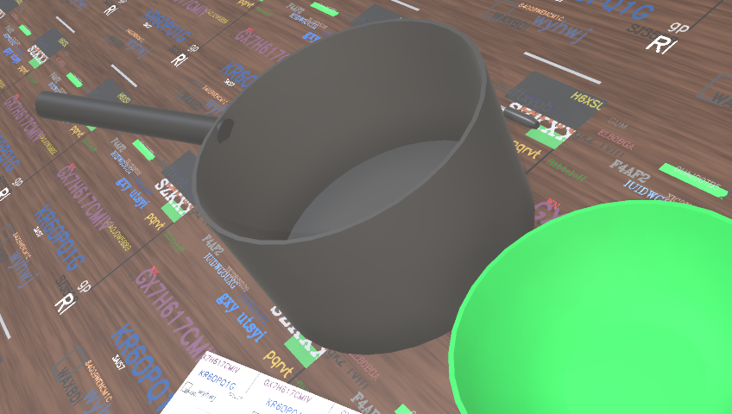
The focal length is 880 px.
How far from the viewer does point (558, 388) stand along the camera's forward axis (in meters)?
0.48

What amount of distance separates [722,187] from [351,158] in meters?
0.27

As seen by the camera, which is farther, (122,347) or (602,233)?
(122,347)

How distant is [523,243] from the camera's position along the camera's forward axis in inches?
19.89

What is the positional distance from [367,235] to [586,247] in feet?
0.43

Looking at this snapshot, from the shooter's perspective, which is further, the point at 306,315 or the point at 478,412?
the point at 306,315

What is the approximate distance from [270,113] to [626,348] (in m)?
0.30

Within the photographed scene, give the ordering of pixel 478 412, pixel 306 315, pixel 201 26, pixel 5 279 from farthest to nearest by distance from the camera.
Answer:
pixel 201 26, pixel 5 279, pixel 306 315, pixel 478 412

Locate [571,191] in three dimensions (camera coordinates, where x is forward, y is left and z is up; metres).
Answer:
(0.586, -0.137, 0.011)

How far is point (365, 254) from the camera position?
48.8 cm

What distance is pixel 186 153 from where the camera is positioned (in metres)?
0.81

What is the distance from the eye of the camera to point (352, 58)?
63.0 centimetres

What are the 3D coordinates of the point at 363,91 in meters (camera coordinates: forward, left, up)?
(0.650, 0.002, 0.085)

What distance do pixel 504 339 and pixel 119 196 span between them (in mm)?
444

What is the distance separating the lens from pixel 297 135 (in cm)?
65.4

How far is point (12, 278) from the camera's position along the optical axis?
2.583ft

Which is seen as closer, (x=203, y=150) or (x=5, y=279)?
(x=203, y=150)

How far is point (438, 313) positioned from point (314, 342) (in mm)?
97

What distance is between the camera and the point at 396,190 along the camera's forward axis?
652 mm

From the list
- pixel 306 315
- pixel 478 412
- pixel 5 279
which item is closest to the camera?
pixel 478 412

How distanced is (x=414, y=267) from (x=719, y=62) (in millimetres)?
279

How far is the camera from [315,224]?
0.66 m

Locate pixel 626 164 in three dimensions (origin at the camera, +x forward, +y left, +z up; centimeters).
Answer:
(58.2, -17.2, 2.8)
